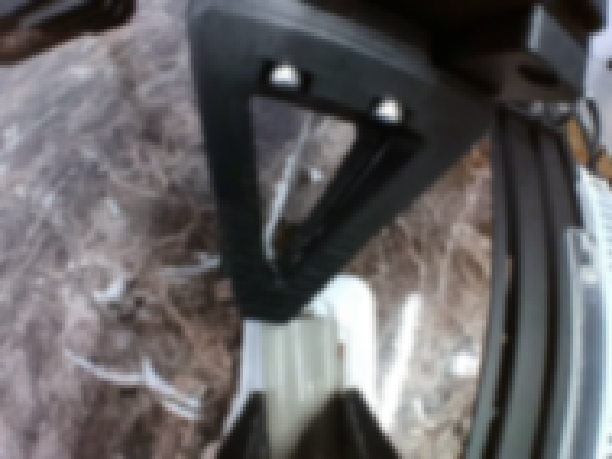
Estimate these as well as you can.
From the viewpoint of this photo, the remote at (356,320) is 123 mm away.
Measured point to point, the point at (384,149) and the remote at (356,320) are 72 mm apart.
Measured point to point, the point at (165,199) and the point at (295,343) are 105 mm apart.
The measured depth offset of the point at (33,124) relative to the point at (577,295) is 53 mm.
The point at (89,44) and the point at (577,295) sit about 441 mm from each other.
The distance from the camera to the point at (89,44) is 245 mm.
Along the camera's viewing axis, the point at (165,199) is 157 mm out.
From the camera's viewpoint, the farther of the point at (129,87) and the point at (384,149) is the point at (129,87).
